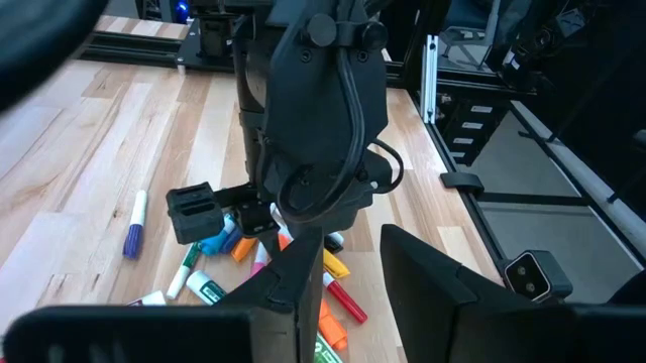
horizontal and vertical gripper correction for the red marker at pixel column 333, row 286 (centimeters; count right and up as positive): [-0.3, -14.8]
the purple marker at pixel column 135, row 232 distance from fingertips (centimeters): 29.4
the red marker at pixel column 333, row 286 forward offset from fingertips along the approach axis (centimeters): 16.9
